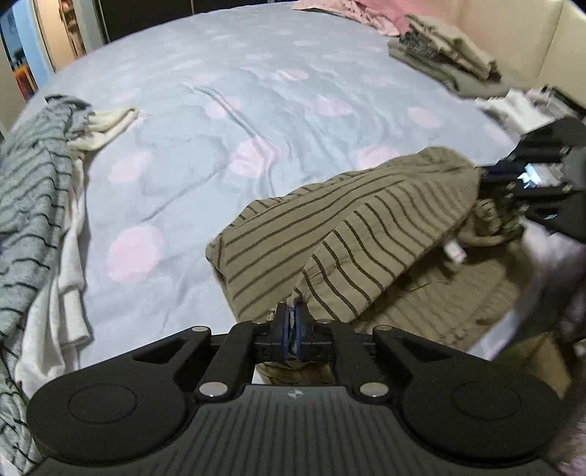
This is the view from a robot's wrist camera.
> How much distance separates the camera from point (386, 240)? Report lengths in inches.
around 7.8 in
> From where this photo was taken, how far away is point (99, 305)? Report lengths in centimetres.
around 21.2 cm
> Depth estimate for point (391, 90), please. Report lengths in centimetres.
around 45.5 cm
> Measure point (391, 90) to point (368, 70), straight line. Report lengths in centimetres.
around 9.9 cm
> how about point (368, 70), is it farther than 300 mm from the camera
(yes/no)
yes
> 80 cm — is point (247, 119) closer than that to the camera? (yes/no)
yes
